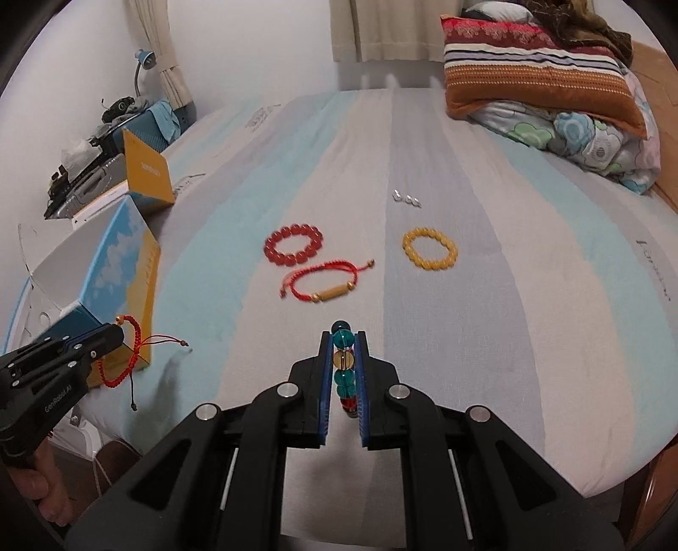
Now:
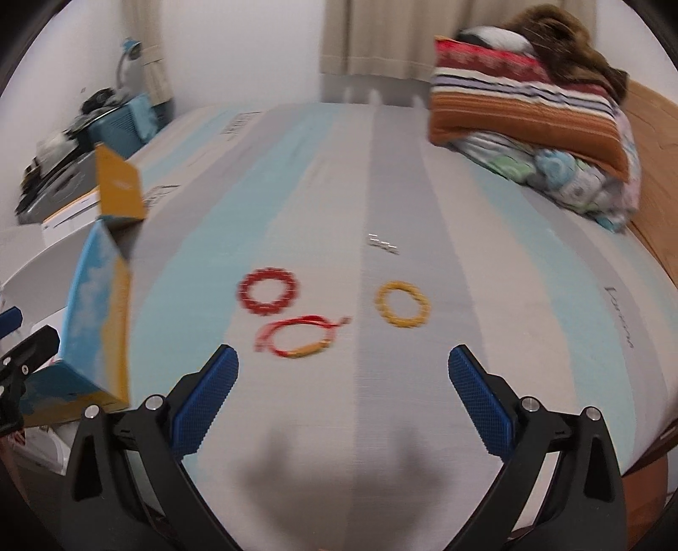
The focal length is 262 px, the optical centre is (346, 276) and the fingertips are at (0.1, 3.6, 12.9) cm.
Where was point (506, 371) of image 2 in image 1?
[541, 309]
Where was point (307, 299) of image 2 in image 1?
[331, 248]
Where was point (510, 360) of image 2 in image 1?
[545, 299]
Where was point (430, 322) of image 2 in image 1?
[458, 264]
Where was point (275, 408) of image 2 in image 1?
[299, 349]
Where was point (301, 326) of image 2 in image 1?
[326, 272]
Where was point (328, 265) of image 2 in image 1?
[353, 219]
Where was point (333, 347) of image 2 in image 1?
[360, 289]
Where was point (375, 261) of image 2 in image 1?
[400, 213]
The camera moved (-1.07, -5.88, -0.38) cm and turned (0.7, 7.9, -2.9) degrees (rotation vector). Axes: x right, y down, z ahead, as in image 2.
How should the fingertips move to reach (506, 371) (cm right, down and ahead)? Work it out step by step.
In image 1: (541, 309)
Lens distortion: too large to triangulate
Depth by eye: about 24.8 cm
Right of the camera: about 18.6 cm
Down from the camera: about 11.1 cm
Offset = (right, down, depth) - fingertips = (18.6, 11.1, 24.8) - (0.1, 3.6, 12.9) = (18.5, 7.5, 11.9) cm
Between the fingers? no
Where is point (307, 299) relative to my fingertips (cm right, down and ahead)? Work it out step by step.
In image 1: (331, 248)
Lens distortion: small
With the camera's turn undone = (331, 248) rotated by (-0.7, -7.9, 2.9) degrees = (296, 249)
Disparity in y = 249 - 299 = -50 px
Pixels from centre = 249 - 276 = -27 px
Depth = (focal length * move down - pixels from centre * move ahead) / disparity = (262 * (-5.88) - (-27) * (-0.38)) / (-50) = (-1540.56 - 10.26) / (-50) = -1550.82 / (-50) = 31.0 cm
Right of the camera = (x - centre x) * depth / focal length = (307 - 346) * 31.0 / 262 = -4.6 cm
Down from the camera = (y - centre y) * depth / focal length = (299 - 276) * 31.0 / 262 = 2.7 cm
Offset = (right, down, depth) - fingertips = (-4.6, 2.7, 31.0) - (0.1, 3.6, 12.9) = (-4.7, -0.9, 18.1) cm
Between the fingers? no
